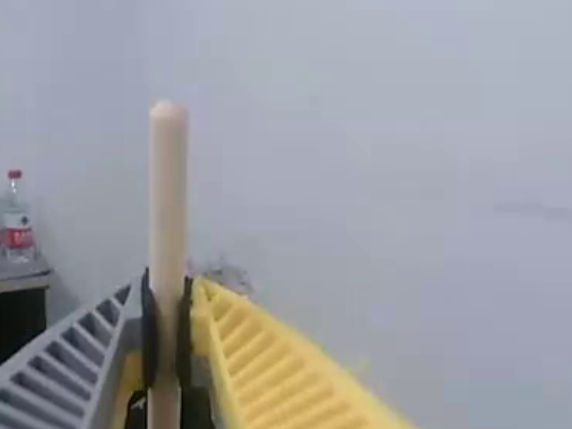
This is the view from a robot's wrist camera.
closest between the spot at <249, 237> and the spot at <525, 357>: the spot at <525, 357>
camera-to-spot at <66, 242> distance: 1.55 m
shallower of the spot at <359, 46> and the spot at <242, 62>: the spot at <359, 46>
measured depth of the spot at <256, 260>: 1.10 m
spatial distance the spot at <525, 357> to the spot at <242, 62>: 0.55 m
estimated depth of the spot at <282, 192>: 1.01 m
